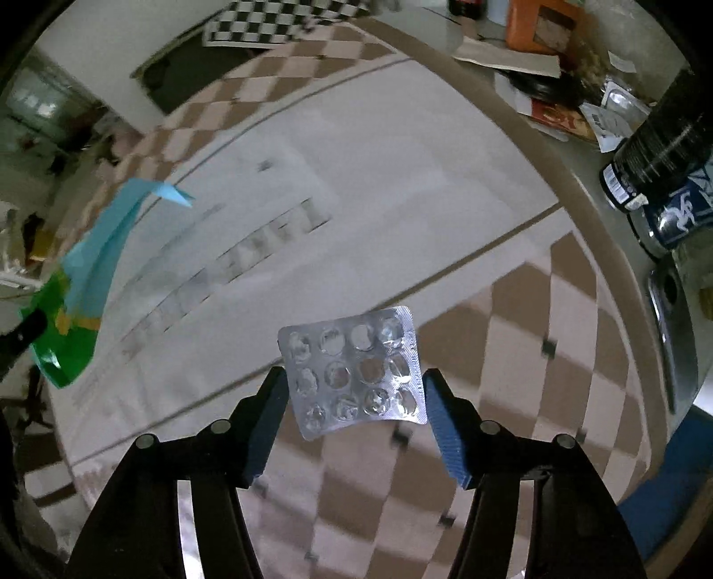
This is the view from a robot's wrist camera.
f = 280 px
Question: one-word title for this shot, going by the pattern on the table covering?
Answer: Checkered

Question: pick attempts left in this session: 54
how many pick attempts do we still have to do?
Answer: 54 pick attempts

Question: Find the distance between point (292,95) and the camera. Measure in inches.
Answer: 9

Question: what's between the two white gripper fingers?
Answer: The gripper fingers are black, not white, and a clear blister pack is between them.

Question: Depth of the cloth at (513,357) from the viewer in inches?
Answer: 6

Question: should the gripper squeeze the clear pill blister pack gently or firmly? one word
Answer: Gently

